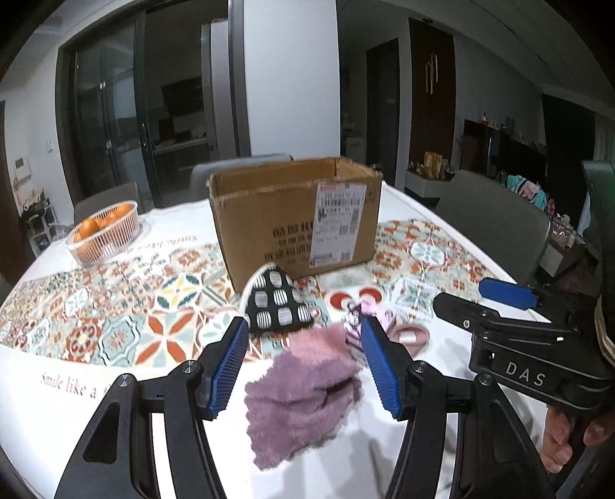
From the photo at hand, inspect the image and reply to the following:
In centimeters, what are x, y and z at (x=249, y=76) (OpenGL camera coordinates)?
(-33.0, 110.0, -106.3)

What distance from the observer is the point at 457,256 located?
0.396 m

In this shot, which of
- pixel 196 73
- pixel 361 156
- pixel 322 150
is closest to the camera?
pixel 322 150

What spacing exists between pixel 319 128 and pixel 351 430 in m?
1.534

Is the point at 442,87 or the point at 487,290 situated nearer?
the point at 487,290

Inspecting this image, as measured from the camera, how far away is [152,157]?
4.196 feet

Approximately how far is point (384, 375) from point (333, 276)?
0.285m

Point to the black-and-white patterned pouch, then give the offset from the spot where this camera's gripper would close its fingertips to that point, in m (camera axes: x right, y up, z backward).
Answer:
[277, 303], offset (-0.031, -0.015, -0.140)

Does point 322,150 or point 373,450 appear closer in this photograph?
point 373,450

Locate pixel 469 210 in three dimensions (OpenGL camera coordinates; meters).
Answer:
(0.428, 0.131, -0.494)

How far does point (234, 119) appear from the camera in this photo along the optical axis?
125.1cm

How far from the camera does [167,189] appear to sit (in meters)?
3.006

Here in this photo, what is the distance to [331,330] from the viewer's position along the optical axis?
0.241m

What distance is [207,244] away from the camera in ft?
1.514

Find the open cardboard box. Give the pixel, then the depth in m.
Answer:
(296, 215), 0.292 m

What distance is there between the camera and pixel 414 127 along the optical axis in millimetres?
2071

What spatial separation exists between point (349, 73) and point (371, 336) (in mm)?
4001

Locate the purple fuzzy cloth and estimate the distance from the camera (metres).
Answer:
(308, 388), 0.176 metres

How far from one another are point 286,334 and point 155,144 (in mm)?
3917

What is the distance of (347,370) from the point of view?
18.6 cm
